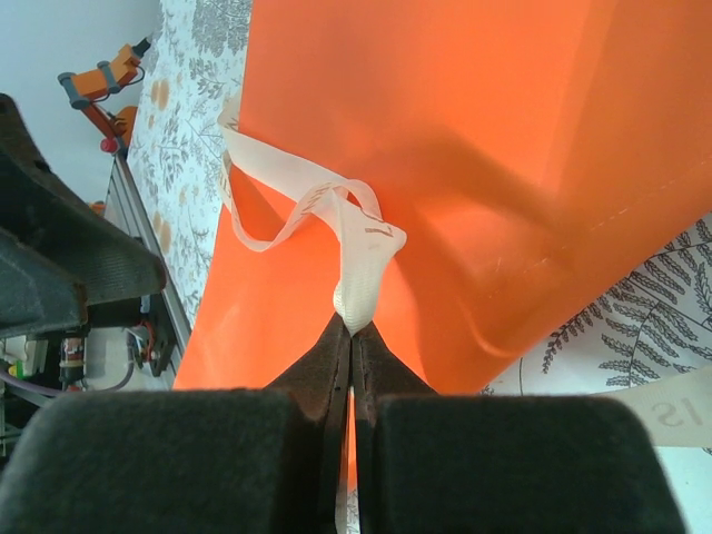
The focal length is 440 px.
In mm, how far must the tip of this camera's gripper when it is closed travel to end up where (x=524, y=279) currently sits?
66

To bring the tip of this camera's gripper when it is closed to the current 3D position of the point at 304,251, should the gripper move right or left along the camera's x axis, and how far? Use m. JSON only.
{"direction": "left", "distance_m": 0.027}

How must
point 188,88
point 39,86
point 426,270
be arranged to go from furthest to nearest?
1. point 39,86
2. point 188,88
3. point 426,270

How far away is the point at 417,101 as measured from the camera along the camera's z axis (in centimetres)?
19.1

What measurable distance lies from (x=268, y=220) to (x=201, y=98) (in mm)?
265

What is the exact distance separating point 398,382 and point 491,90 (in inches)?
5.12

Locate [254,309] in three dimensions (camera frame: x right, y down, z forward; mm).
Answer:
(-63, 27, 265)

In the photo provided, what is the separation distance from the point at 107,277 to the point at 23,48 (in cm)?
61.5

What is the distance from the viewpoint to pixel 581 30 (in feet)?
0.482

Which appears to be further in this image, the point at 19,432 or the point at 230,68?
the point at 19,432

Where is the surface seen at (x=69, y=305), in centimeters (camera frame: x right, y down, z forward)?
(-9.0, 1.2, 13.4)

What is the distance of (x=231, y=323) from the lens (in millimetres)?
280

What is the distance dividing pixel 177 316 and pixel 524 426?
1.664 ft

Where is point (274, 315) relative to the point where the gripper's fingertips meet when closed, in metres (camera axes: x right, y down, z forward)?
(-0.047, 0.010, 0.105)

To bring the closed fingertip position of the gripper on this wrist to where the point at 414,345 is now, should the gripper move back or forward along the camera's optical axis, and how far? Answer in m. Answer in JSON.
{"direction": "forward", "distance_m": 0.037}

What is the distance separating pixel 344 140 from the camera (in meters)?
0.222

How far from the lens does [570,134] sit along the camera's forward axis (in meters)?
0.151

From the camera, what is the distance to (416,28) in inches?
7.45

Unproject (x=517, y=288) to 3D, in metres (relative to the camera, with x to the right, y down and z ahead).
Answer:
(0.060, 0.009, 0.164)

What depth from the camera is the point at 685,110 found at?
13.1cm

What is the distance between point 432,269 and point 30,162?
0.177 m

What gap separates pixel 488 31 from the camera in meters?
0.168

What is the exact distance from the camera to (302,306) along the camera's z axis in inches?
9.40

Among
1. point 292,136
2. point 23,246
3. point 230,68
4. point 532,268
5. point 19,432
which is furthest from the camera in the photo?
point 19,432

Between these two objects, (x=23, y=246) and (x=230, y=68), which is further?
(x=230, y=68)

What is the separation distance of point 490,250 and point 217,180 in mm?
317

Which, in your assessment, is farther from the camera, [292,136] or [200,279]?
[200,279]
